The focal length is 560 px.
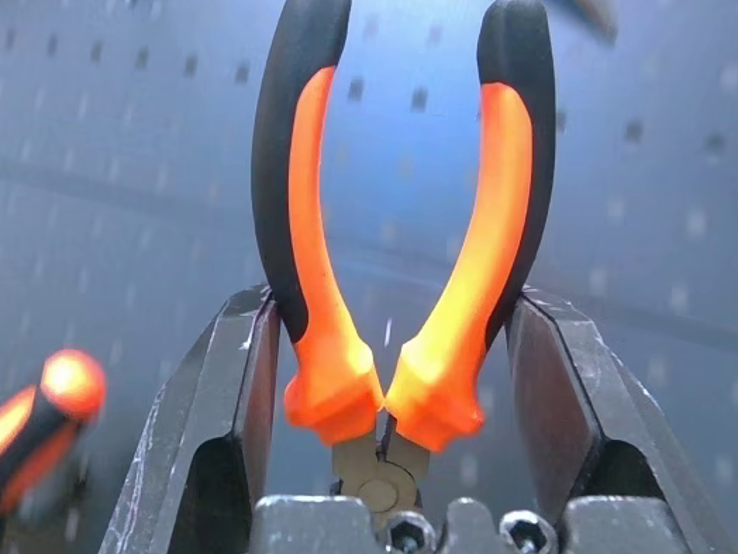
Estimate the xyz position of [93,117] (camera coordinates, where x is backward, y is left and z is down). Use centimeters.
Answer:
(-25.2, 12.8, -7.4)

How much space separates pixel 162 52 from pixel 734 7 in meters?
0.226

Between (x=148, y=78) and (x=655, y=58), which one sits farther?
(x=148, y=78)

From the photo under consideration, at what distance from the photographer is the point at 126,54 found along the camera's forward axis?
0.254 meters

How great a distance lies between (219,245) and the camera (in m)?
0.225

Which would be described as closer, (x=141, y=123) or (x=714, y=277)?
(x=714, y=277)

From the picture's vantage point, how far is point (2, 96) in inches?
10.53

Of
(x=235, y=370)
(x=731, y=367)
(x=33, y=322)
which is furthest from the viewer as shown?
(x=33, y=322)

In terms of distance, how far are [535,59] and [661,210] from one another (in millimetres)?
101

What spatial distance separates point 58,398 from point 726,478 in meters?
0.206

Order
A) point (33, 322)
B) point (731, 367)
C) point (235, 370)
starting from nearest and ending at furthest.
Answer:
point (235, 370)
point (731, 367)
point (33, 322)

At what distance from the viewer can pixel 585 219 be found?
19.4 centimetres

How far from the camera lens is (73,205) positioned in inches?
9.74

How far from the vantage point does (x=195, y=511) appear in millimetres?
85

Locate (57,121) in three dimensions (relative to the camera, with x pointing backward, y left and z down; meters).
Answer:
(-0.256, 0.148, -0.073)

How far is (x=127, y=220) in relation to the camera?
9.37 inches

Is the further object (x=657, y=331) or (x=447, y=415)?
(x=657, y=331)

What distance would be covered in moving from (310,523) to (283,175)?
0.071 m

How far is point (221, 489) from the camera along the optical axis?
0.093m

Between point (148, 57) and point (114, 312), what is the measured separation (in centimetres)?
11.8

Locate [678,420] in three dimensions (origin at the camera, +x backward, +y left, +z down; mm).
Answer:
(-178, -97, 45)

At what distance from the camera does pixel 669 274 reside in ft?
0.605

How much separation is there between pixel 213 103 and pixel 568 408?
19.7cm
